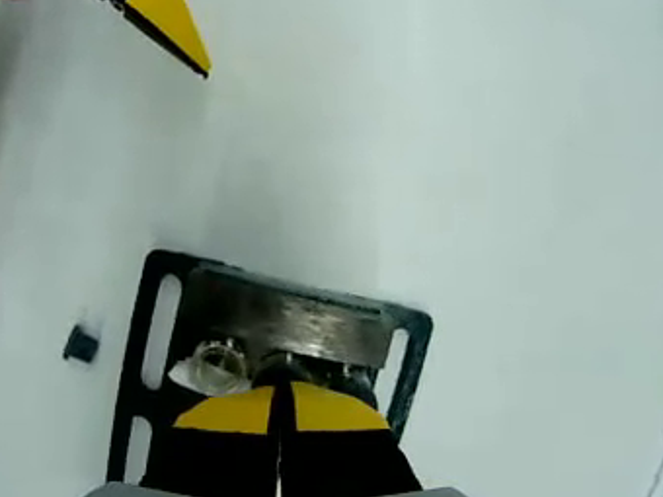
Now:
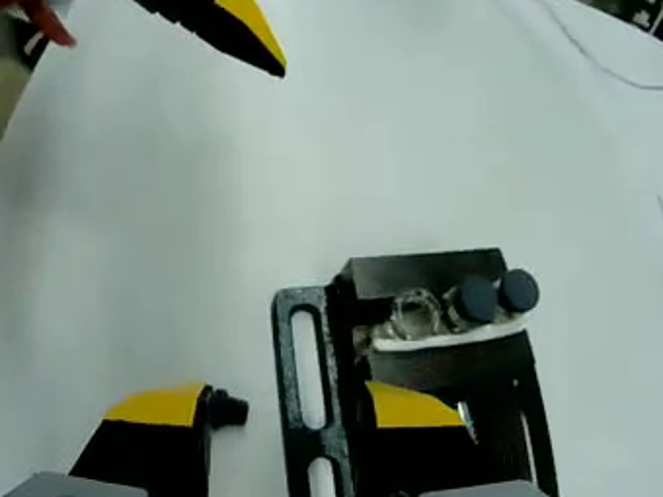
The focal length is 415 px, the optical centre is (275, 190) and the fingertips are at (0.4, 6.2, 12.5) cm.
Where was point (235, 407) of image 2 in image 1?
[87, 343]
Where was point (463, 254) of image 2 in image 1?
[356, 310]
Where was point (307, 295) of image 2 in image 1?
[183, 264]
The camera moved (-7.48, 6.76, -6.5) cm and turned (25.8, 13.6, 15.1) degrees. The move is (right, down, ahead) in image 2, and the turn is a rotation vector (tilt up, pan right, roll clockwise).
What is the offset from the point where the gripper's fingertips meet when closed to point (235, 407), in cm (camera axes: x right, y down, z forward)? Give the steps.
Same point in image 1: (87, 343)
Lens distortion: too large to triangulate
Depth by eye ~ 15.7 cm
Right of the camera ~ -1.7 cm
Down from the camera ~ 9.1 cm
Offset = (right, down, depth) - fingertips = (-1.7, 9.1, 15.7) - (0.4, 6.2, 12.5) = (-2.1, 2.9, 3.2) cm
Between the fingers? no
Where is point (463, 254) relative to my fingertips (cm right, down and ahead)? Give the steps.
Same point in image 1: (356, 310)
Lens distortion: significant, but it mostly cancels in the depth
With the camera's turn undone = (356, 310) rotated by (-25.8, -13.6, -15.1) degrees = (328, 531)
Shift in y = 531 - 254 = 277 px
Pixels from centre = 531 - 190 = 341 px
Depth = (focal length * move down - pixels from centre * move ahead) / shift = (415 * 6.76 - 341 * (-6.5)) / 277 = (2805.4 - (-2216.5)) / 277 = 5021.9 / 277 = 18.1 cm
Right of the camera ~ 9.0 cm
Down from the camera ~ 3.0 cm
Offset = (right, down, depth) - fingertips = (9.0, 3.0, 18.1) - (0.4, 6.2, 12.5) = (8.6, -3.2, 5.6) cm
Between the fingers? no
